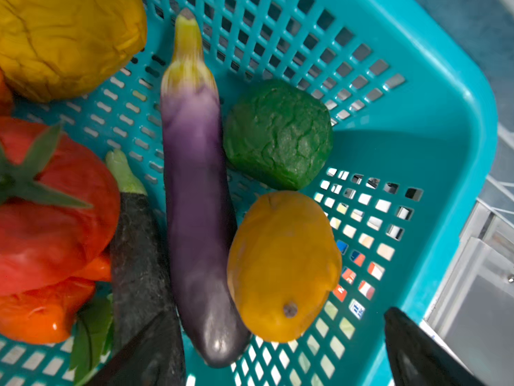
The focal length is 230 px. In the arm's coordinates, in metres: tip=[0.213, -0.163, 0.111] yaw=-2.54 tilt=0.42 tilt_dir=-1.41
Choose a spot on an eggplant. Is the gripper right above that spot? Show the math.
Eggplant: at (199, 206)
Going straight down, the gripper lands at: (273, 321)
Offset right in the image ≈ -0.034 m
Offset up in the image ≈ 0.035 m
Image right, in the arm's axes = (cos(yaw), sin(yaw)) = (cos(-2.54), sin(-2.54)) = (-0.824, -0.566)
Image up, in the arm's axes = (-sin(yaw), cos(yaw)) = (0.566, -0.824)
Move = offset right × image right + offset up × image up = -0.034 × (-0.824, -0.566) + 0.035 × (0.566, -0.824) = (0.048, -0.010) m
Goal = tip + move = (0.213, -0.163) + (0.048, -0.010) = (0.261, -0.173) m
Distance to move = √(0.048² + (-0.010)²) = 0.049 m
Lined up (within 0.02 m)? 0.049 ≥ 0.02, so no
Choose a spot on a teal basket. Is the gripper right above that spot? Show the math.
Teal basket: at (335, 32)
Going straight down, the gripper lands at: (273, 321)
Offset right in the image ≈ 0.031 m
Offset up in the image ≈ 0.114 m
Image right, in the arm's axes = (cos(yaw), sin(yaw)) = (cos(-2.54), sin(-2.54)) = (-0.824, -0.566)
Image up, in the arm's axes = (-sin(yaw), cos(yaw)) = (0.566, -0.824)
Move = offset right × image right + offset up × image up = 0.031 × (-0.824, -0.566) + 0.114 × (0.566, -0.824) = (0.039, -0.111) m
Goal = tip + move = (0.213, -0.163) + (0.039, -0.111) = (0.252, -0.274) m
Distance to move = √(0.039² + (-0.111)²) = 0.118 m
Lined up (within 0.02 m)? 0.118 ≥ 0.02, so no
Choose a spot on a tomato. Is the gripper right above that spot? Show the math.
Tomato: at (22, 246)
Going straight down, the gripper lands at: (273, 321)
Offset right in the image ≈ -0.095 m
Offset up in the image ≈ 0.030 m
Image right, in the arm's axes = (cos(yaw), sin(yaw)) = (cos(-2.54), sin(-2.54)) = (-0.824, -0.566)
Image up, in the arm's axes = (-sin(yaw), cos(yaw)) = (0.566, -0.824)
Move = offset right × image right + offset up × image up = -0.095 × (-0.824, -0.566) + 0.030 × (0.566, -0.824) = (0.095, 0.029) m
Goal = tip + move = (0.213, -0.163) + (0.095, 0.029) = (0.308, -0.134) m
Distance to move = √(0.095² + 0.029²) = 0.099 m
Lined up (within 0.02 m)? 0.099 ≥ 0.02, so no
